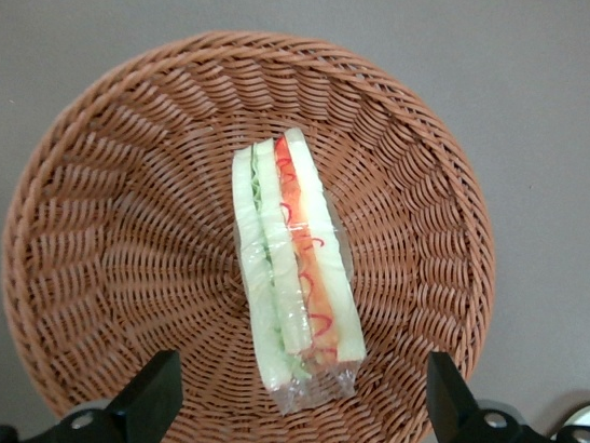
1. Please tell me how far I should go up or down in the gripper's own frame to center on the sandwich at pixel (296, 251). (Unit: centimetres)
Go 3.1 centimetres up.
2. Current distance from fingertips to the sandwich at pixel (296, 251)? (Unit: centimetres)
About 5.9 centimetres.
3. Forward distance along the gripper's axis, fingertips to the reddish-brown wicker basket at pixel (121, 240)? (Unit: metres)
That'd be 0.127 metres.
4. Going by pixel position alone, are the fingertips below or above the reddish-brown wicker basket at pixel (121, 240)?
In the image, the fingertips are below the reddish-brown wicker basket at pixel (121, 240).
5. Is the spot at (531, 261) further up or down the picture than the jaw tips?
The spot at (531, 261) is further up in the picture.
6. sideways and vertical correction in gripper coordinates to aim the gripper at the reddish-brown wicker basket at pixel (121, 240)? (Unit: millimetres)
Shift 135 millimetres left and 21 millimetres up.
